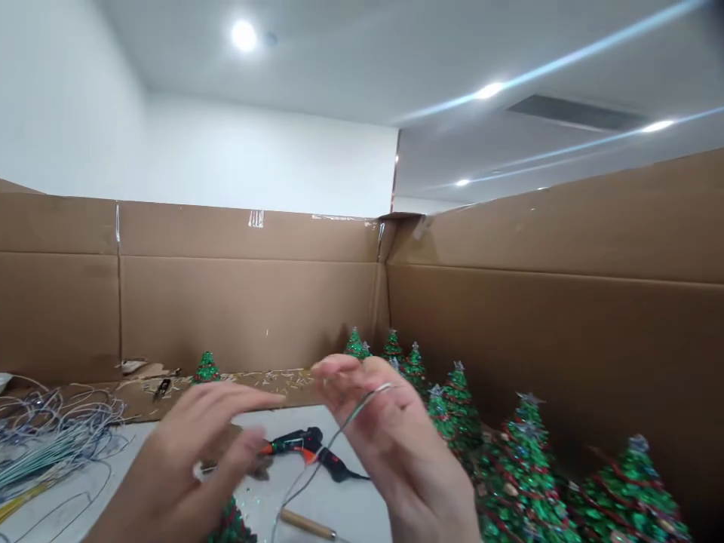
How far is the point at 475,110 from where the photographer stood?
221.4cm

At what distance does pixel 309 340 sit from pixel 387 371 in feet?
2.00

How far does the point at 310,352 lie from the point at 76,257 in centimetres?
72.4

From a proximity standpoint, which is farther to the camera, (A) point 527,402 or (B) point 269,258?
(B) point 269,258

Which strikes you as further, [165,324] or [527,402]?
[165,324]

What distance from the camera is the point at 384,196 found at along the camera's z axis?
2.31 m

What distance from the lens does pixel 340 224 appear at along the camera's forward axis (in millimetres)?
717

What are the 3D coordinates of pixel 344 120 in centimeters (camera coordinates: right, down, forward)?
(-12.2, -132.4, 162.4)

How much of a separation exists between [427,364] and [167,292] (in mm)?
891

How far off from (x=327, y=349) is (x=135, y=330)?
565 mm

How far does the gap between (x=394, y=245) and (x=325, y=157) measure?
129.2cm

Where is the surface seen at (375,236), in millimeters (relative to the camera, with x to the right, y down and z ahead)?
(35, -144, 792)

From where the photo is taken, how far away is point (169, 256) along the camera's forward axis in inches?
19.80

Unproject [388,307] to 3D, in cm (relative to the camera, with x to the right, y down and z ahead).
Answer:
(7.9, 15.9, 86.0)

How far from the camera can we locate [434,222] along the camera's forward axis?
0.69 meters

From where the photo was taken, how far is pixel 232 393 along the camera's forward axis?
0.15 metres

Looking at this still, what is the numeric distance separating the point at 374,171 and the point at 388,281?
5.344ft

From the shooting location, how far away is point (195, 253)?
0.53 meters

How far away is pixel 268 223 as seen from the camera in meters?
0.61

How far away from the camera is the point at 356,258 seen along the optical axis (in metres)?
0.77
